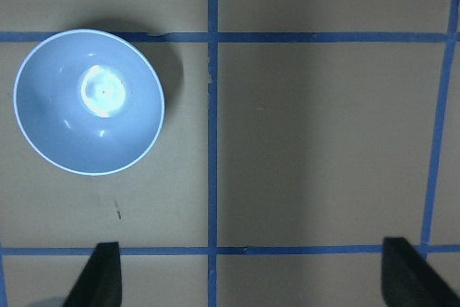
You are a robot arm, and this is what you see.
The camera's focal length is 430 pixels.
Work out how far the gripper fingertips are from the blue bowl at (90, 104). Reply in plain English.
Straight-line range from the fingertips to the blue bowl at (90, 104): 31.6 cm.
